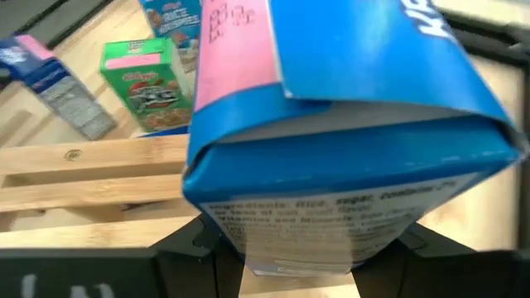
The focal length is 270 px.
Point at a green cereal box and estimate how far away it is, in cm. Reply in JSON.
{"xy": [142, 70], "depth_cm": 27.8}
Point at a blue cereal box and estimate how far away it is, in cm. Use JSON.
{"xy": [174, 16], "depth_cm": 34.9}
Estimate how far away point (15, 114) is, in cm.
38.8
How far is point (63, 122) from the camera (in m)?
0.382
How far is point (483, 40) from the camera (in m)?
0.439
